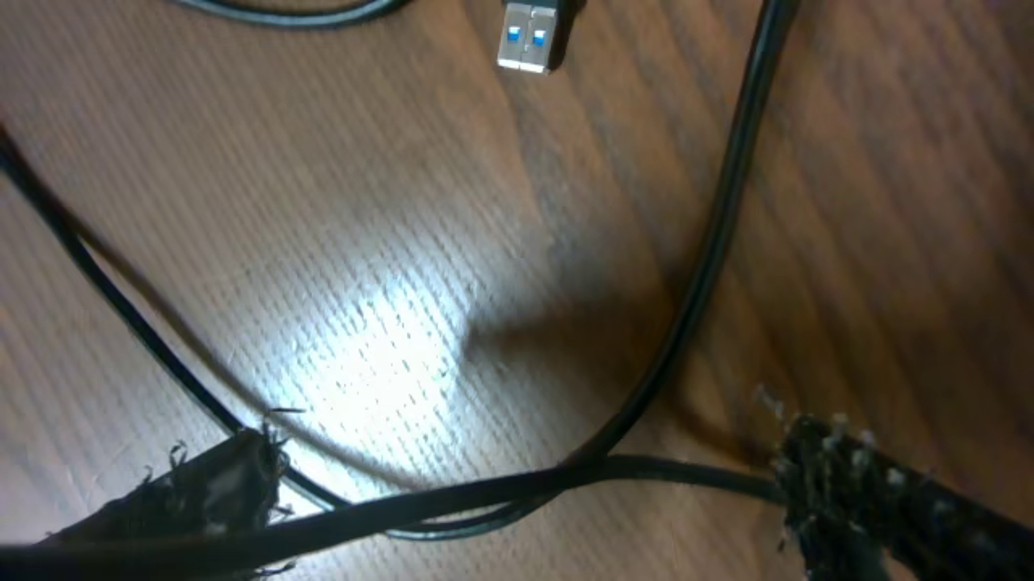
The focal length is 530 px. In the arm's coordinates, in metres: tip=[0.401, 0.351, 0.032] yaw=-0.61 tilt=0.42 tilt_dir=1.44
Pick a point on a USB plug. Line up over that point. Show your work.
USB plug: pixel (529, 55)
Where the gripper would land: (543, 416)
Gap right in the picture ≈ -0.002 m
Gap up in the picture ≈ 0.087 m
Picture right, in the arm's axes = (cos(yaw), sin(yaw)) = (cos(-0.61), sin(-0.61)) = (0.820, -0.573)
Picture up, in the arm's axes = (-sin(yaw), cos(yaw)) = (0.573, 0.820)
Move = gap right × picture right + gap up × picture up = -0.002 × (0.820, -0.573) + 0.087 × (0.573, 0.820) = (0.048, 0.072) m
Target = tip + move = (0.401, 0.351) + (0.048, 0.072) = (0.449, 0.423) m
Distance to move = √(0.048² + 0.072²) = 0.087 m
Lined up before the move (within 0.02 m)? 0.087 ≥ 0.02, so no
